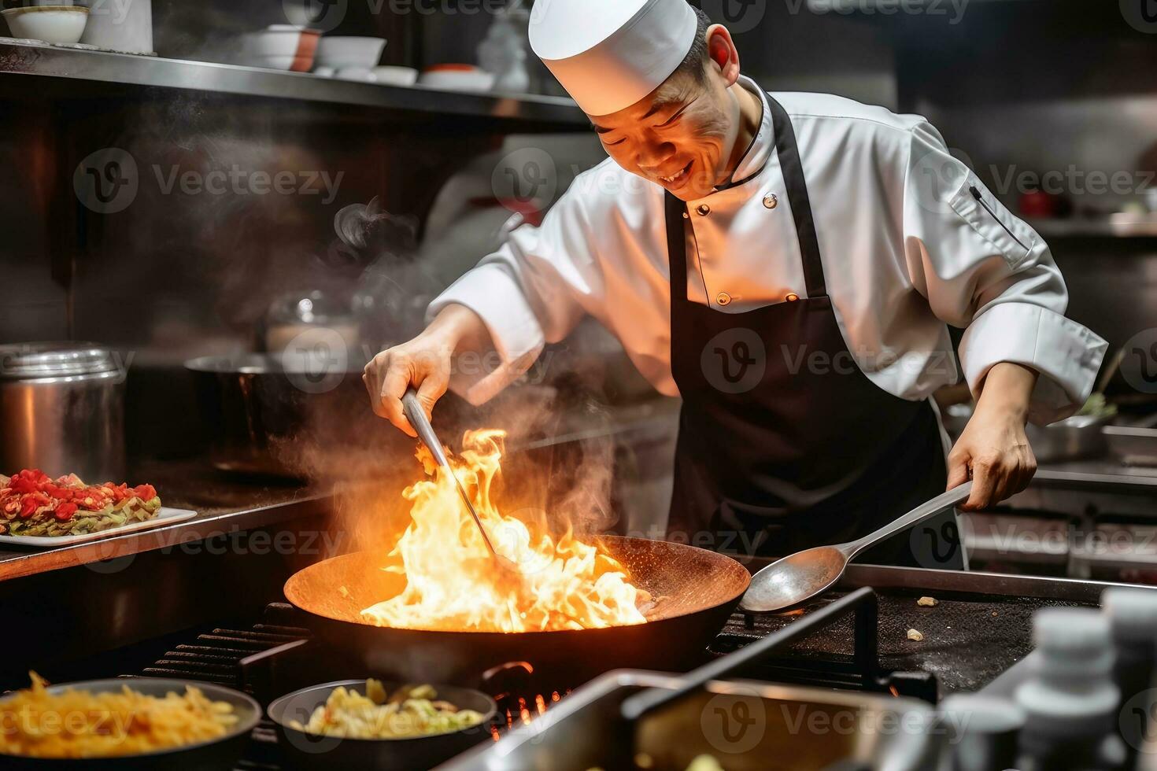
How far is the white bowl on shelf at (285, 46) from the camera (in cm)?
273.4
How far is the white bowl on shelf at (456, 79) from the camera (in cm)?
323.4
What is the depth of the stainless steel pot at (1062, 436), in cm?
363.1
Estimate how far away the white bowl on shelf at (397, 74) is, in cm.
302.9
